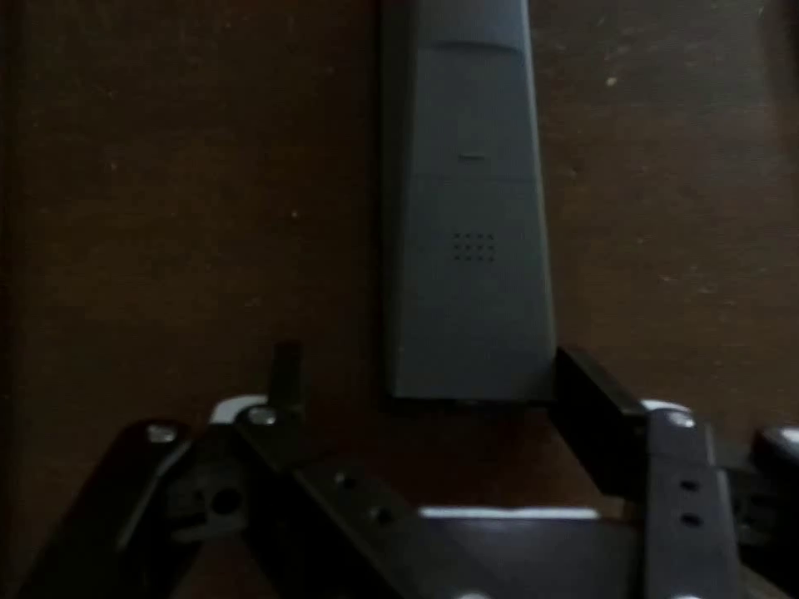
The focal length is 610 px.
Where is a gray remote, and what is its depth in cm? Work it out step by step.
Position in the image: (470, 209)
Endpoints: (381, 203), (542, 198)
Span in pixels = √((542 - 381)² + (203 - 198)²) = 161 px
Real span ≈ 4.4 cm
Depth = focal length · real span / span in pixels = 610 · 4.4 / 161 = 16.7 cm
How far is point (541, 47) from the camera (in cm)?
19.7
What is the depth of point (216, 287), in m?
0.17
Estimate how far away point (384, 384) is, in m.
0.17
